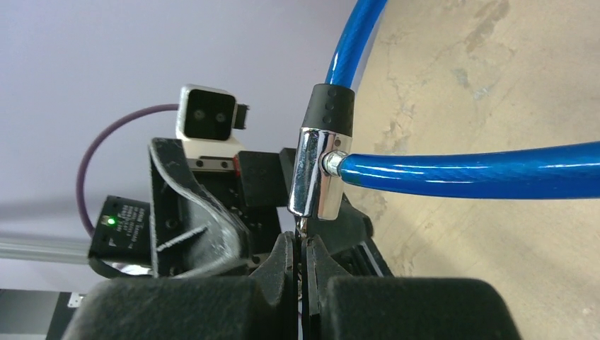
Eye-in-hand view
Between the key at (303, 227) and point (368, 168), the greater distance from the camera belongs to the key at (303, 227).
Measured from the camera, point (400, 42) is 0.495 meters away.
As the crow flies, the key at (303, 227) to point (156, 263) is 0.099 meters.
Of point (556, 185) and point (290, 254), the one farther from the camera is point (290, 254).
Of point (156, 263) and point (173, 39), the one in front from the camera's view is point (156, 263).
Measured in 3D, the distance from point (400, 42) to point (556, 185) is 0.487 meters.
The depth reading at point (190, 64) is 0.590 meters.
